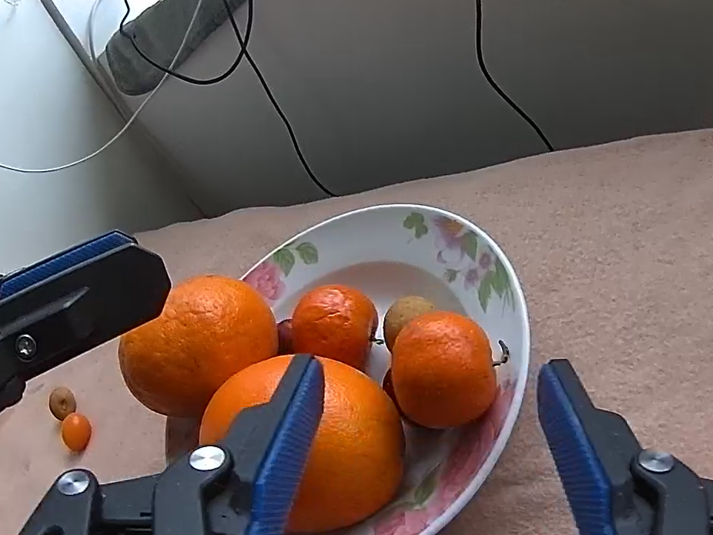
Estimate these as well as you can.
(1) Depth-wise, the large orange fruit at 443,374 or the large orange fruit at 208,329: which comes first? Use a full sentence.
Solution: Of the large orange fruit at 443,374 and the large orange fruit at 208,329, nearest the camera position is the large orange fruit at 443,374.
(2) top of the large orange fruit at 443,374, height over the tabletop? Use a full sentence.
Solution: Measured up from the tabletop, the highest point of the large orange fruit at 443,374 is at 6.1 cm.
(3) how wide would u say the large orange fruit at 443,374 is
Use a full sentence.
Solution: A grasp on the large orange fruit at 443,374 requires a jaw opening of about 3.0 cm.
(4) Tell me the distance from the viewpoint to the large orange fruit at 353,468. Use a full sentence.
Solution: The depth of the large orange fruit at 353,468 is 12.9 cm.
